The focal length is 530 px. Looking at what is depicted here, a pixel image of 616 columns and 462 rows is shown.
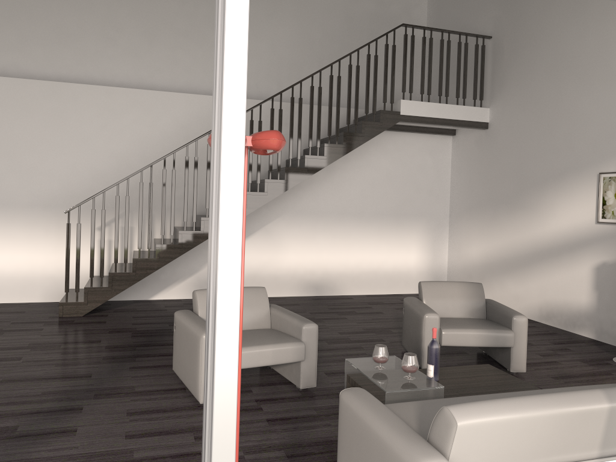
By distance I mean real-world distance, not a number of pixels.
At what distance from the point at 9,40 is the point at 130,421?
678cm

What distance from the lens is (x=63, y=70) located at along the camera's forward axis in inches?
321

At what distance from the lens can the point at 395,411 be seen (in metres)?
2.73

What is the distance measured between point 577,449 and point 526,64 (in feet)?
20.5

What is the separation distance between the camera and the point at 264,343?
3.95 meters

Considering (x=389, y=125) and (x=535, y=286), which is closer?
(x=535, y=286)

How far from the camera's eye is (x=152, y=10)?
8.54 m

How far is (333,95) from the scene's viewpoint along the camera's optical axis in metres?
9.49

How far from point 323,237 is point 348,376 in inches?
185

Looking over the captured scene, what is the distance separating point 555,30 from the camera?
22.5ft

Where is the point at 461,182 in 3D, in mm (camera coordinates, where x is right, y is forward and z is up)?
(2533, 8787, 458)

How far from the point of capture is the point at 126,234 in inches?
260

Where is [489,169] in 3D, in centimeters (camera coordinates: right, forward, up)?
(276, 808, 61)

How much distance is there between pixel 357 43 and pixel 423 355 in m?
6.52

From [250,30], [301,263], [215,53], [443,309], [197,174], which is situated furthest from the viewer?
[250,30]

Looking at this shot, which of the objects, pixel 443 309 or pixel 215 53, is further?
pixel 443 309

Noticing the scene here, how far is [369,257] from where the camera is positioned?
8.69m

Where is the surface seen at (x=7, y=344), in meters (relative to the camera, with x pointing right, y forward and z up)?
(-2.91, 5.16, -1.30)

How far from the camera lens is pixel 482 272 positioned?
820cm

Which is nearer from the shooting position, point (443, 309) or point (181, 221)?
point (443, 309)

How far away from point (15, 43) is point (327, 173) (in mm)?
5081

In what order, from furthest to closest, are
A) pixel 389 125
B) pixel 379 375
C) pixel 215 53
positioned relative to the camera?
pixel 389 125 > pixel 379 375 > pixel 215 53

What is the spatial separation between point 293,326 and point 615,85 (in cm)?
460
